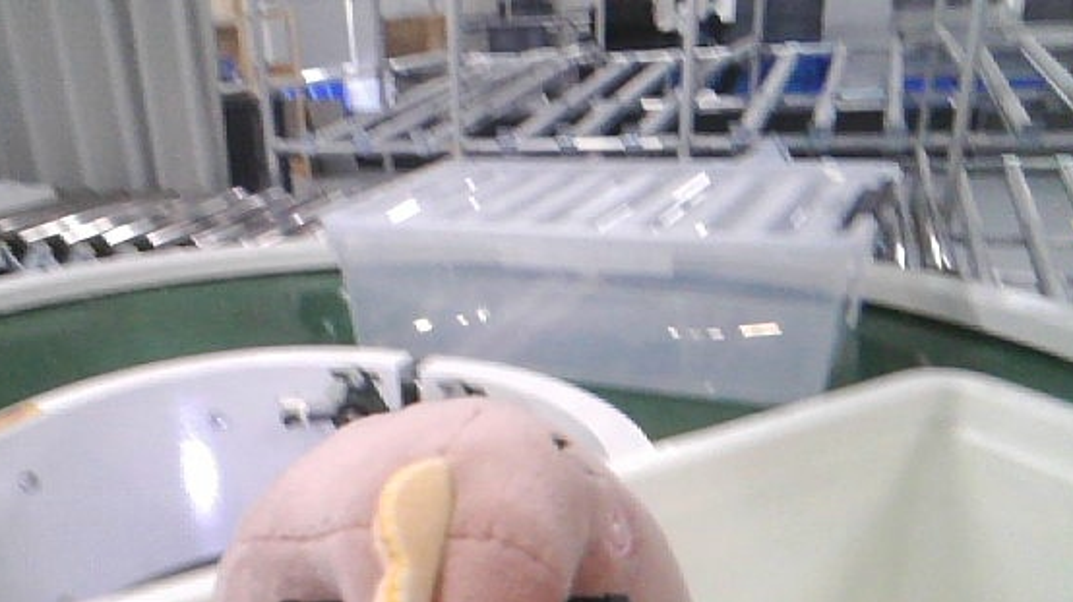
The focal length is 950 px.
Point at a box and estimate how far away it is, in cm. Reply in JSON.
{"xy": [700, 279], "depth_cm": 90.1}
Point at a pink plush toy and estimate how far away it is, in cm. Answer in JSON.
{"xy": [446, 517], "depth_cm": 10.9}
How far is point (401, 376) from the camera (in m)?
1.005
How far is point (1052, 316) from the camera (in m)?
1.009
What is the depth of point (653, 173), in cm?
119.3
